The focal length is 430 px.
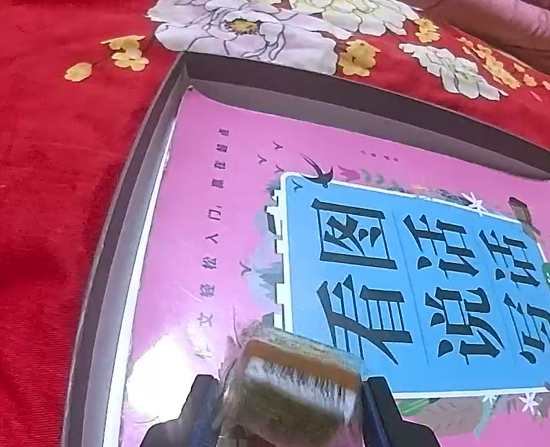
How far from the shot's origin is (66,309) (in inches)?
5.46

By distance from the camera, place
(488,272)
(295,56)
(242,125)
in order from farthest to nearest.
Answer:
(295,56)
(242,125)
(488,272)

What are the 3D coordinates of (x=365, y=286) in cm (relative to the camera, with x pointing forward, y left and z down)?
(17.9, -3.9, 2.7)

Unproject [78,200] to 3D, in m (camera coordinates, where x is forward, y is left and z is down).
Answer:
(0.170, 0.084, -0.012)

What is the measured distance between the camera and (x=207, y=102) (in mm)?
233

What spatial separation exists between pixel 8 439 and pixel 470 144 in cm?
30.0

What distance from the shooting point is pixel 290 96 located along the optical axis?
0.246 m

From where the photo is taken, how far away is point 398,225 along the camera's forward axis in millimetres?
210

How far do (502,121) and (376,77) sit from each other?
113mm

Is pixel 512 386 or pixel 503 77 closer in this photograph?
pixel 512 386

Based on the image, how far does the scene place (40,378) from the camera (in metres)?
0.120

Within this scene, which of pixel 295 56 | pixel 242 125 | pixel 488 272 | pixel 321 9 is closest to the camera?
pixel 488 272

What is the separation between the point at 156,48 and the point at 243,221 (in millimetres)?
156

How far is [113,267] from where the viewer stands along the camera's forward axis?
139 mm

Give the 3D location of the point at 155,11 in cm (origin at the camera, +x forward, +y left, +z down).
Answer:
(30.1, 9.5, -17.0)

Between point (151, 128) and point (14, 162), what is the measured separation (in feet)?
0.232

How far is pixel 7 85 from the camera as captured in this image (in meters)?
0.211

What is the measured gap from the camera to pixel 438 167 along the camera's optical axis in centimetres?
25.4

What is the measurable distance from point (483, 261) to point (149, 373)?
0.569ft

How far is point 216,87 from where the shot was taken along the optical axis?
237 mm

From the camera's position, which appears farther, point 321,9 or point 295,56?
point 321,9

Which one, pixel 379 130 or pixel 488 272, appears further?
pixel 379 130

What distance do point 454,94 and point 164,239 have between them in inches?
10.32
